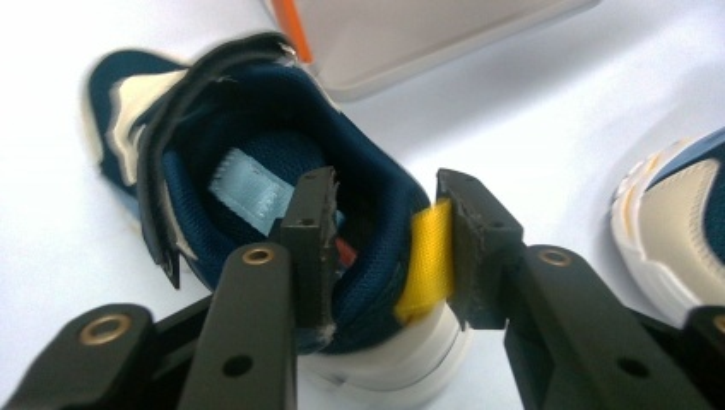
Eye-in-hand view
Prompt: Tell me the distance from the viewpoint to pixel (x=462, y=180).
1: 5.0 centimeters 2: 10.3 centimeters
Response: 2

Prompt: Depth to pixel (x=676, y=340), please.
1: 3.0 centimeters 2: 6.3 centimeters
Response: 2

Prompt: Which is closer to where the photo was taken from, pixel (x=62, y=260) or pixel (x=243, y=180)?
1: pixel (x=243, y=180) 2: pixel (x=62, y=260)
Response: 1

Prompt: From the viewpoint of this shot, is pixel (x=206, y=173) under 30 centimeters away?
1: Yes 2: No
Response: 1

